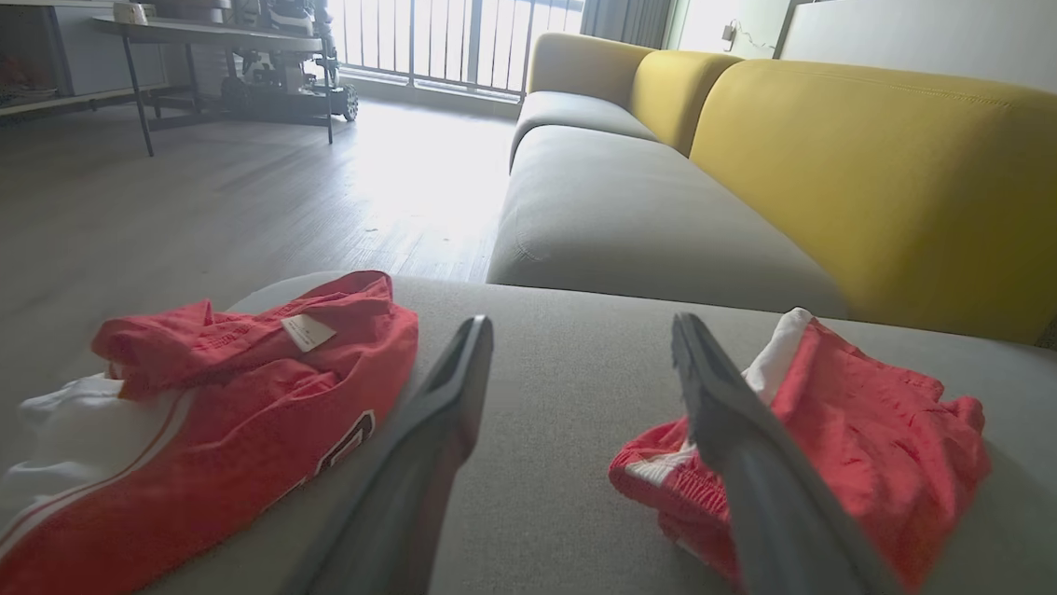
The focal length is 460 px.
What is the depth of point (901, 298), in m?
0.67
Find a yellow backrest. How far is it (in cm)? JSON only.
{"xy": [945, 182], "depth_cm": 61.2}
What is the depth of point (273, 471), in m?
0.23
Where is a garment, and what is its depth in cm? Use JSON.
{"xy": [220, 415], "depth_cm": 23.7}
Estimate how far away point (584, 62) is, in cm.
239.4
